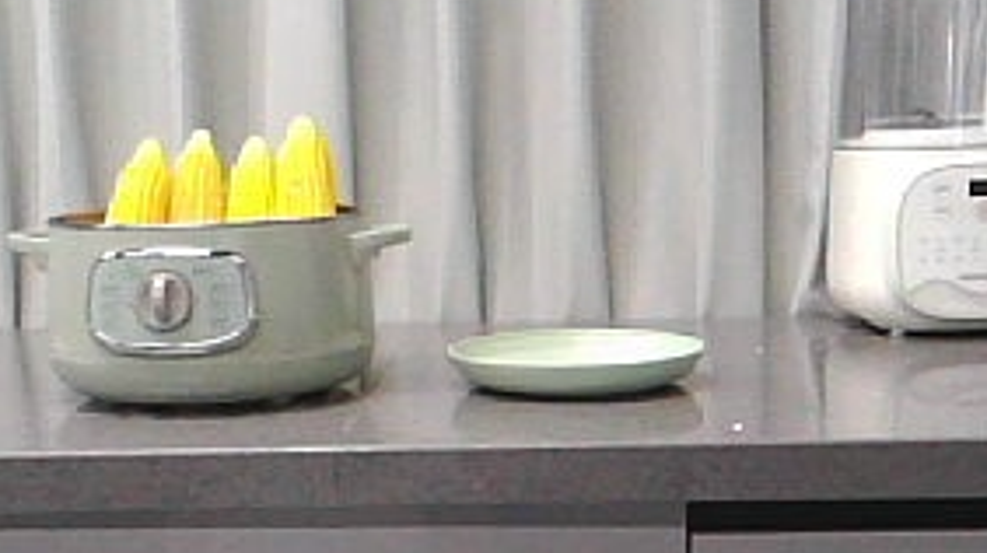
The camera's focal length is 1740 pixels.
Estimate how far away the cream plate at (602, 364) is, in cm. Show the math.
Physical span ≈ 17.0 cm
Opposite edges: (456, 364), (691, 364)
Span in the image = 691 - 456 = 235 px
Depth = focal length · physical span / span in the image = 1740 · 17.0 / 235 = 125.9 cm
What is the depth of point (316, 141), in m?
1.353
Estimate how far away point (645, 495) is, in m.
1.066
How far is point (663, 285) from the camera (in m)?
1.710
